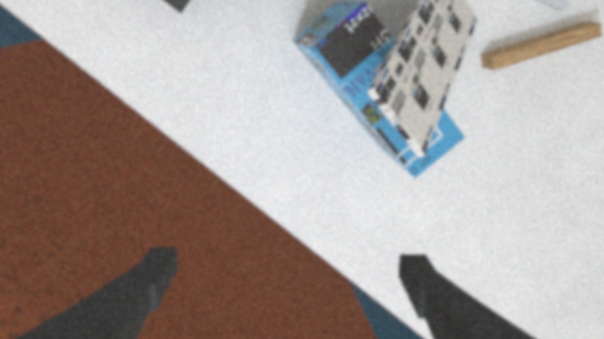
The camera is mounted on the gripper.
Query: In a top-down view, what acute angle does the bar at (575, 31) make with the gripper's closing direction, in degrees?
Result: 17 deg
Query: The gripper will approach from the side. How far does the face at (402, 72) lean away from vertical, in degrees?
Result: 44 deg
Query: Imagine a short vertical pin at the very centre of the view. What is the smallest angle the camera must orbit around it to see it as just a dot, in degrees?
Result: 21 deg
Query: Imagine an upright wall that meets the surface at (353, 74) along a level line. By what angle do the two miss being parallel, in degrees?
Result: 90 deg
